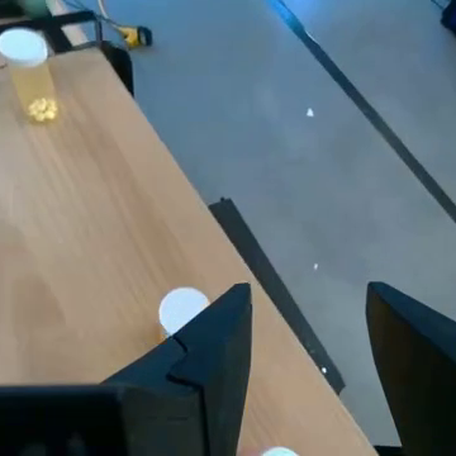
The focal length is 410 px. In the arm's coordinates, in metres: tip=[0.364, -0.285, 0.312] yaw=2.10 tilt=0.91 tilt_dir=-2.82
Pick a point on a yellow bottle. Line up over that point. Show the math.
Yellow bottle: pixel (22, 43)
Spot straight below the gripper: (220, 393)
Gap right in the image ≈ -0.150 m
Gap up in the image ≈ 0.186 m
Image right, in the arm's axes = (cos(yaw), sin(yaw)) = (cos(2.10), sin(2.10)) = (-0.505, 0.863)
Image up, in the arm's axes = (-sin(yaw), cos(yaw)) = (-0.863, -0.505)
Move = gap right × image right + gap up × image up = -0.150 × (-0.505, 0.863) + 0.186 × (-0.863, -0.505) = (-0.085, -0.223) m
New position = tip + move = (0.364, -0.285) + (-0.085, -0.223) = (0.279, -0.508) m
Distance to move = √((-0.085)² + (-0.223)²) = 0.239 m
Lined up already (within 0.02 m)? 0.239 ≥ 0.02, so no
